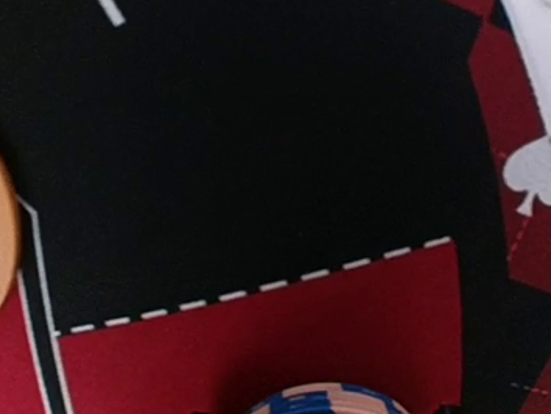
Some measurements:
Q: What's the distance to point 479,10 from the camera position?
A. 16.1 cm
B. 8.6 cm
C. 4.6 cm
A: B.
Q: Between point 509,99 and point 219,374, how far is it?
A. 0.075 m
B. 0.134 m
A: A.
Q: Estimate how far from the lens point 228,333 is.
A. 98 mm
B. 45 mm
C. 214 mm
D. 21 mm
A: A.
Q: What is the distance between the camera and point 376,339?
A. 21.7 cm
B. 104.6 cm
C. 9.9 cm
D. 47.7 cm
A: C.
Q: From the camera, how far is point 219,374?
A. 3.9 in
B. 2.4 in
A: A.
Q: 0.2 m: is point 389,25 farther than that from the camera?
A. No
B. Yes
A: A.
